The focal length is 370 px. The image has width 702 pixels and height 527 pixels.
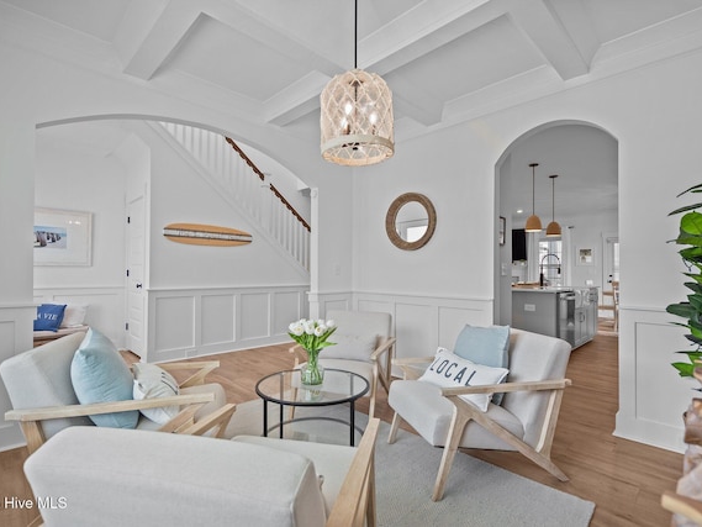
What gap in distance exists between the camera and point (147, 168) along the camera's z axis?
4667 mm

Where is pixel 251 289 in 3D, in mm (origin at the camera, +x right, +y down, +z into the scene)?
(-1491, 387, 5528)

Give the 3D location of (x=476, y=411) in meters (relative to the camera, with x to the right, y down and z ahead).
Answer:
(0.65, 0.76, 1.91)

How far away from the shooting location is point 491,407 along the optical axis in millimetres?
2135

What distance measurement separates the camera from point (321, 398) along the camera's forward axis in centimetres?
212

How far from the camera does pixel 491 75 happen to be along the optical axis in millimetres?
3190

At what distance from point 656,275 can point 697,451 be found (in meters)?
2.41

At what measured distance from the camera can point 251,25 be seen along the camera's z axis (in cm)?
235

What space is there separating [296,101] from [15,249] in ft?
7.96

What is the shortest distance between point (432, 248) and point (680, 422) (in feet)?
7.64

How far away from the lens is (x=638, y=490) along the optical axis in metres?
2.00

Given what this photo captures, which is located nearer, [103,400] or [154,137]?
[103,400]

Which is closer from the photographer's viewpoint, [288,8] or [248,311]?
[288,8]

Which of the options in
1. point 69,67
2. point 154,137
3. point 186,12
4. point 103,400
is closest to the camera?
point 103,400

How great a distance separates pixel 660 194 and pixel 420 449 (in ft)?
7.82

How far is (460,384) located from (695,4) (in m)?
2.78

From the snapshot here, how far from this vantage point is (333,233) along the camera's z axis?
457cm

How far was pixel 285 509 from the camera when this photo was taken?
2.07 ft

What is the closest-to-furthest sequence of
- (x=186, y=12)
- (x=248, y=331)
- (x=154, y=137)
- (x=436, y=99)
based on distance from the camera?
1. (x=186, y=12)
2. (x=436, y=99)
3. (x=154, y=137)
4. (x=248, y=331)

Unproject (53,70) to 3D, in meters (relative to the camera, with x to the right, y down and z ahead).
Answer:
(-2.09, -1.35, 2.60)

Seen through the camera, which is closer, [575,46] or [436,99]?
[575,46]

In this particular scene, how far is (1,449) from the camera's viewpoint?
2.36 meters

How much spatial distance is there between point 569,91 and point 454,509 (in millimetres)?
3100
